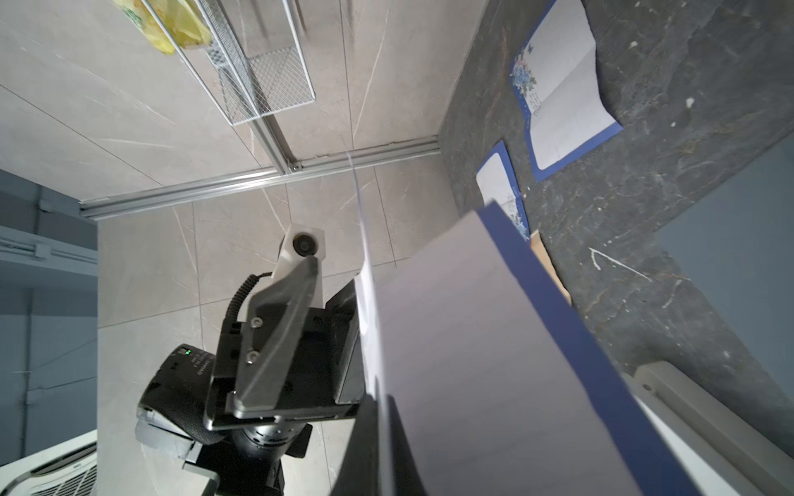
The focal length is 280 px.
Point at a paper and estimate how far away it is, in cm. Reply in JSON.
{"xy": [555, 83], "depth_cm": 32.5}
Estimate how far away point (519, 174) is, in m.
0.43
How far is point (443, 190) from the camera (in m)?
0.77
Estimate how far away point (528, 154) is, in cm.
39.7
